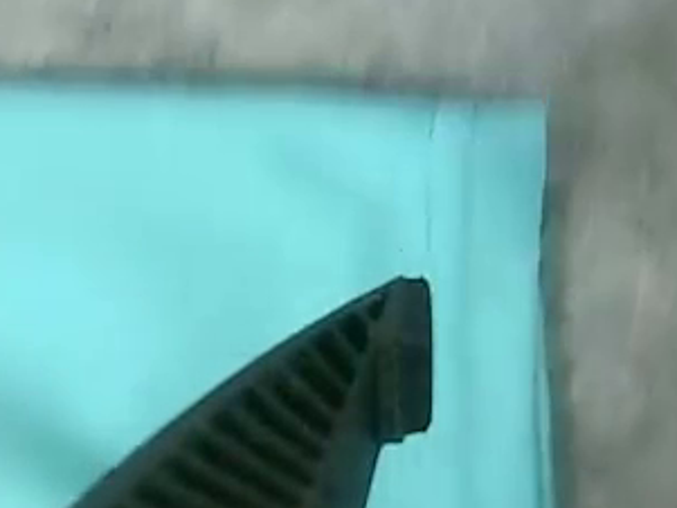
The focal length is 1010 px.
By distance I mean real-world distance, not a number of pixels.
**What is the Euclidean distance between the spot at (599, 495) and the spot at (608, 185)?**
2.3 inches.

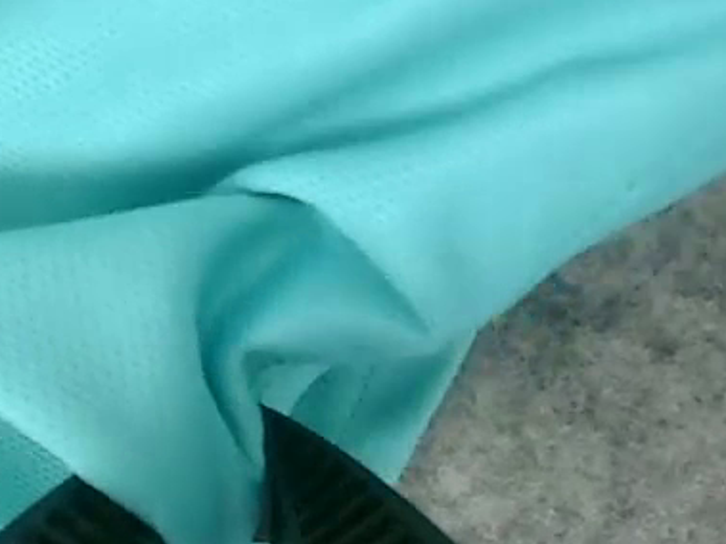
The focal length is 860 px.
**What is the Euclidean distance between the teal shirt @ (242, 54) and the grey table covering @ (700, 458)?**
4.0 inches.

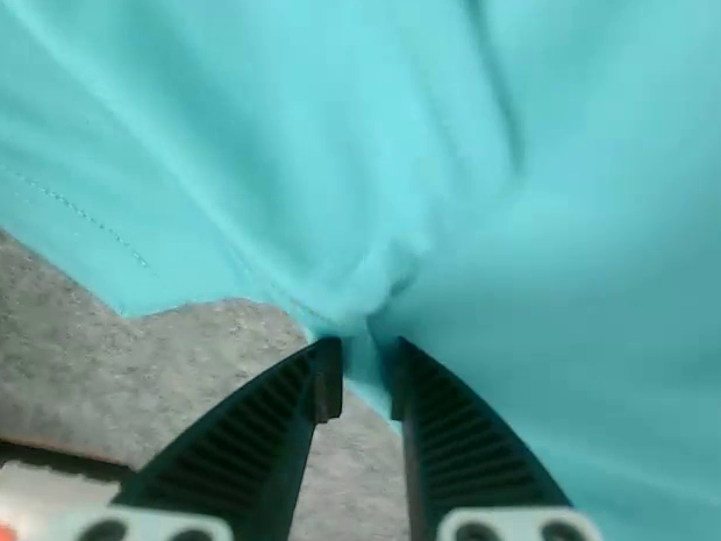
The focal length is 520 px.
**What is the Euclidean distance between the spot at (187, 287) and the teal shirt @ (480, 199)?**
3.3 inches.

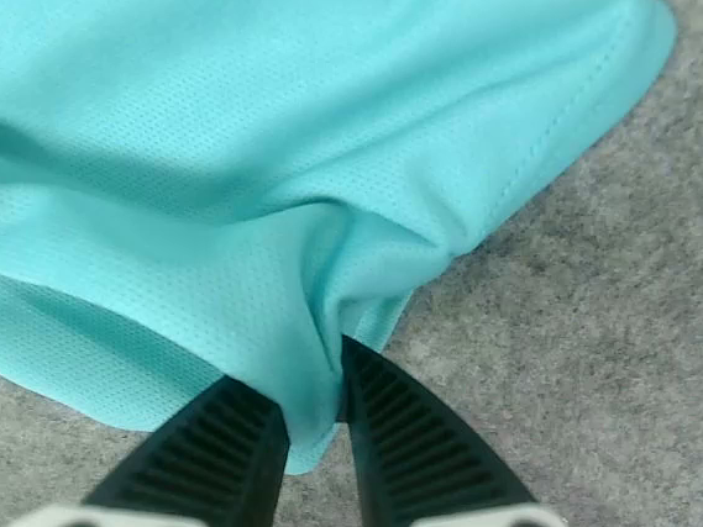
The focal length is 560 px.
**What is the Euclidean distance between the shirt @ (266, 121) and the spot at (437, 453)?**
3.2 inches.

